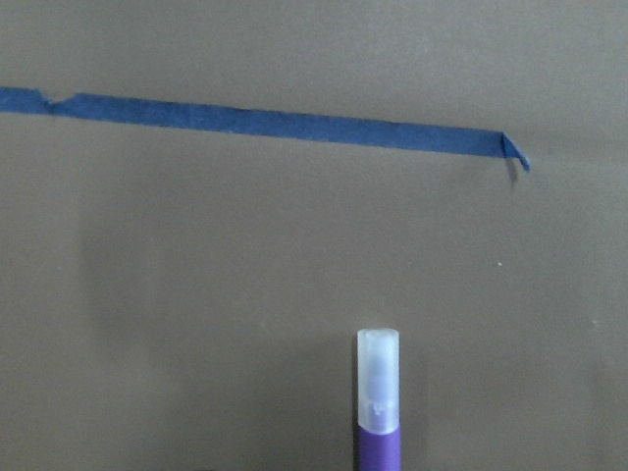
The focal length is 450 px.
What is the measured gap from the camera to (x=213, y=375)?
0.597ft

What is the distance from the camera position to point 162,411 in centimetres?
18.3

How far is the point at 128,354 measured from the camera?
0.600 ft

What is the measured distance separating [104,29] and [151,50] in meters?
0.02

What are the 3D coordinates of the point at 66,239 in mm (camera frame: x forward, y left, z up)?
(182, 100, -2)

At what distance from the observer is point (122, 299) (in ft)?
0.60

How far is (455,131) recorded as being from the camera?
17.6 centimetres

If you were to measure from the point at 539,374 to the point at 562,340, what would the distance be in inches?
0.63

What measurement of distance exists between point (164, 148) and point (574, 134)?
0.16 meters

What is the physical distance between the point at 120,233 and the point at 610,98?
19.8cm

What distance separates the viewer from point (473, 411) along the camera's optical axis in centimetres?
17.9

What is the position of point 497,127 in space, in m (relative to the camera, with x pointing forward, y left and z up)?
(0.175, -0.070, 0.041)

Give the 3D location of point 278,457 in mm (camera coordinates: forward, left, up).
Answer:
(182, 15, -90)

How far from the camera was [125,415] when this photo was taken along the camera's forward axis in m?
0.18

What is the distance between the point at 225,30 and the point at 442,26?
8.4cm

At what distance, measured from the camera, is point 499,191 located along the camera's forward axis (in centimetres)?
17.6

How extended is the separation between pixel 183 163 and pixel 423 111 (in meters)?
0.10

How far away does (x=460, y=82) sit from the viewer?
17.5 centimetres
